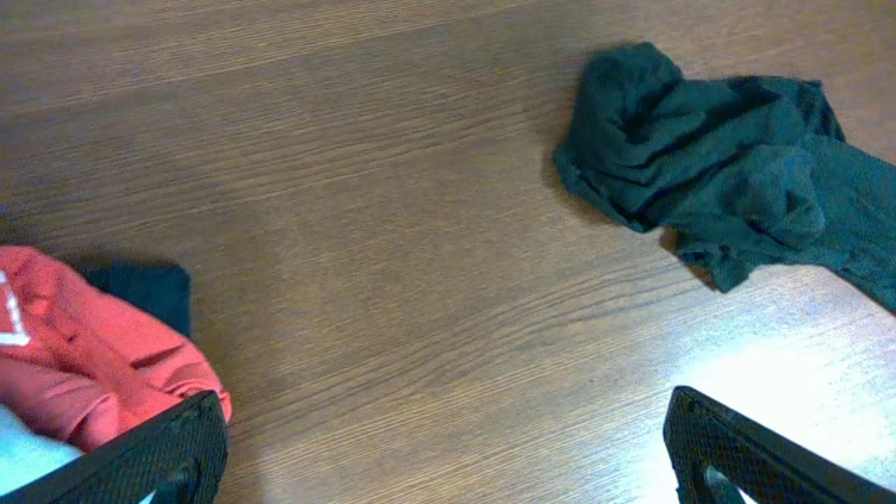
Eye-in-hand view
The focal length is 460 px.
**Question:** The red garment at (107, 368), relative to the gripper: left side or right side?
**Answer:** left

**Question:** left or right to line up w/ the dark shirt fabric at (717, 160)?
**Answer:** right

**Question:** Quick check: fingertips to the dark shirt fabric at (717, 160), along the approach axis, how far?
**Answer:** 27.5 centimetres

